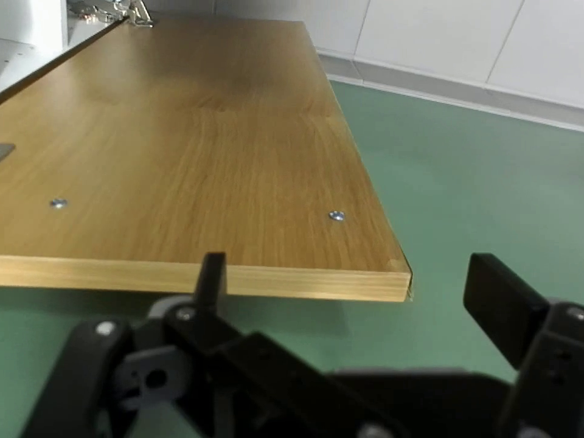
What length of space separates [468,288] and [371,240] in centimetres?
9.9

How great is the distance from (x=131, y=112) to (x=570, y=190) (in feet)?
1.89

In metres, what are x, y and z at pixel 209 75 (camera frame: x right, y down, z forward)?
(-0.094, -0.163, 0.501)

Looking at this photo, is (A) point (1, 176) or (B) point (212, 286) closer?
(B) point (212, 286)

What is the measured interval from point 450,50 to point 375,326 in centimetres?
82.3

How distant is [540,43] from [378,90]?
0.40 metres

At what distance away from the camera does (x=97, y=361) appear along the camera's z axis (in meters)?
0.09

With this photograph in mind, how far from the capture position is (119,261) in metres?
0.22

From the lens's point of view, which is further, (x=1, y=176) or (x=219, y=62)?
(x=219, y=62)

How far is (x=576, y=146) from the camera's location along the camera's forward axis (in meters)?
0.82

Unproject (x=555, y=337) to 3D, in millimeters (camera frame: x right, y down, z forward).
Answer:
(57, 26, 101)

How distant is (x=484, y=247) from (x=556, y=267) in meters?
0.07

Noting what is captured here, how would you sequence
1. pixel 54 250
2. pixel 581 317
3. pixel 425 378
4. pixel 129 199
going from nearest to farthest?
1. pixel 425 378
2. pixel 581 317
3. pixel 54 250
4. pixel 129 199

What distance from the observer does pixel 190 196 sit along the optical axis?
11.07 inches

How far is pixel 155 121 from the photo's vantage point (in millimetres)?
372

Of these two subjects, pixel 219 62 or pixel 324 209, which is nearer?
pixel 324 209

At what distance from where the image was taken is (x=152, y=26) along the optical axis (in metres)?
0.68

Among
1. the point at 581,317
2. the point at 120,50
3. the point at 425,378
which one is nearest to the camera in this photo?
the point at 425,378

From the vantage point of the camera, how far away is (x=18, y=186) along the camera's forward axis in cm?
26.5

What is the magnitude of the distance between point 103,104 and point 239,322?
0.786 feet

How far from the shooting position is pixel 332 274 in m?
0.24

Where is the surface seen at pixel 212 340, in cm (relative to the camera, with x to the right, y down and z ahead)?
(-1.8, 2.8, 10.1)

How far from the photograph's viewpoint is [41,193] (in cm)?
26.2
